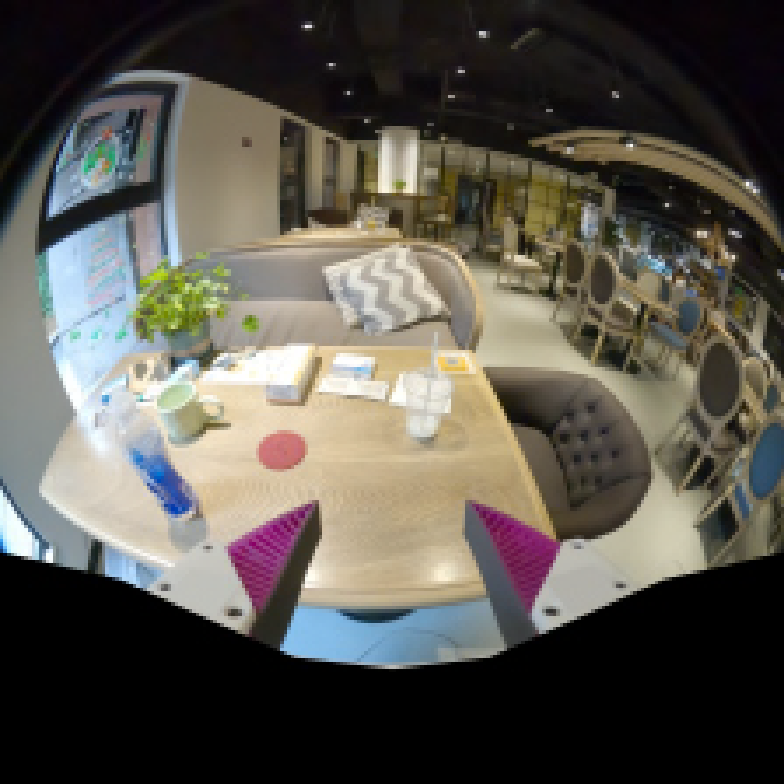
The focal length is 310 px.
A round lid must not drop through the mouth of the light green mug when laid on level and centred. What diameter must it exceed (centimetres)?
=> 8.9
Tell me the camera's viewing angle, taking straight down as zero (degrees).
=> 52
